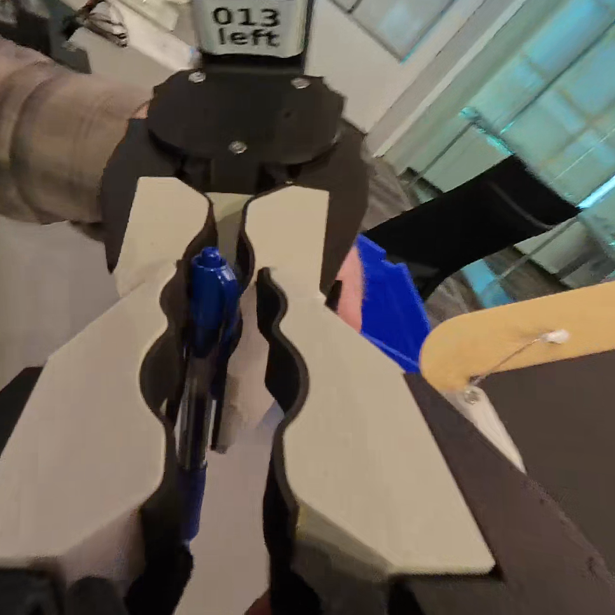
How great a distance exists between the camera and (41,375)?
0.279ft

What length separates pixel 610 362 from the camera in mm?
363

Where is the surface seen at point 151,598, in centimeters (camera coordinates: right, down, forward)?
(-8.9, 16.6, 27.4)

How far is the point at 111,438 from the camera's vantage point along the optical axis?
0.075 metres

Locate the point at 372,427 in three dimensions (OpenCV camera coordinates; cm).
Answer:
(1.0, 2.0, 8.5)

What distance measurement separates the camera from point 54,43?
744mm

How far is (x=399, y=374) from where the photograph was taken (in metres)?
0.098

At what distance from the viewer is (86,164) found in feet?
0.979

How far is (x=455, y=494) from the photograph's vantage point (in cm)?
7.6

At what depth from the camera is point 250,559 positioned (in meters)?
0.359

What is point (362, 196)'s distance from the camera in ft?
0.597
